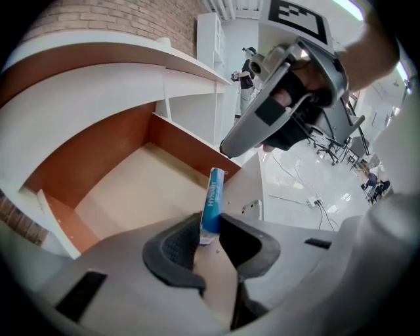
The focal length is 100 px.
Estimate the camera's range to pixel (157,207). Measure in centimetres. Leave out the unit.
=> 19.1
Estimate the camera's range to the wooden desk drawer near (128,191). Measure in centimetres. Leave out the unit.
=> 17.8
Estimate the camera's range to pixel (171,88). Measure in centimetres. Leave out the unit.
=> 20.6
Estimate the camera's range to pixel (247,100). Measure in centimetres. Leave out the unit.
=> 157.0
Estimate the camera's range to pixel (130,173). Measure in centimetres. Leave out the unit.
=> 20.2
